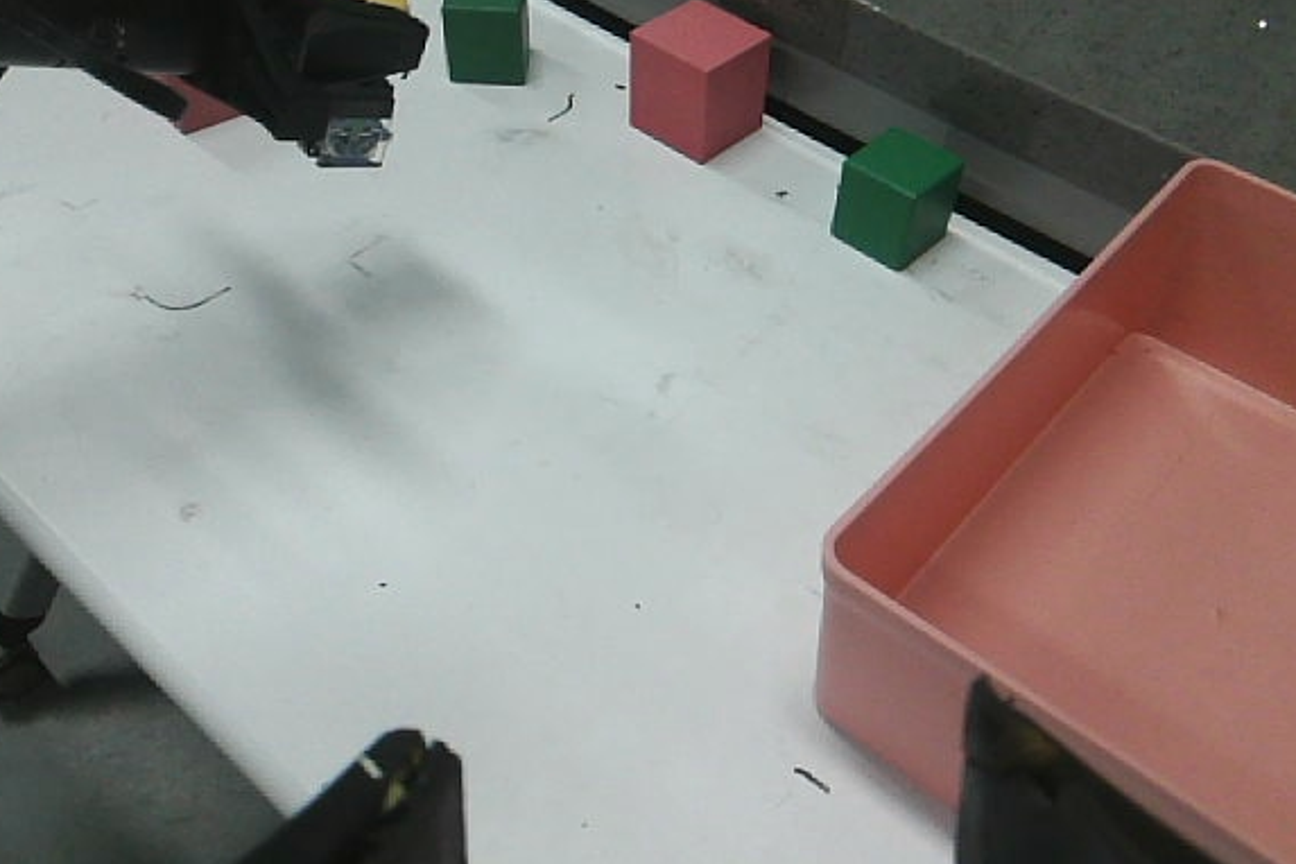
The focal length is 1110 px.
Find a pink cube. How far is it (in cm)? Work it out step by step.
Position in the image: (697, 59)
Edges: (632, 81), (767, 81)
Size in pixels = 767 - 632 = 135 px
Actual size ≈ 8.1 cm
Depth = focal length × actual size / size in pixels = 1110 × 8.1 / 135 = 66.6 cm
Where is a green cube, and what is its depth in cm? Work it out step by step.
Position in the image: (899, 184)
Edges: (867, 252), (923, 139)
Size in pixels = √((923 - 867)² + (252 - 139)²) = 126 px
Actual size ≈ 6.6 cm
Depth = focal length × actual size / size in pixels = 1110 × 6.6 / 126 = 58.1 cm
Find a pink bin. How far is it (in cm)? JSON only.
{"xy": [1154, 530], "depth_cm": 50.5}
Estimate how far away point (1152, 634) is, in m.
0.470
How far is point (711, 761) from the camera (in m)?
0.427
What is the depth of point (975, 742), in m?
0.108
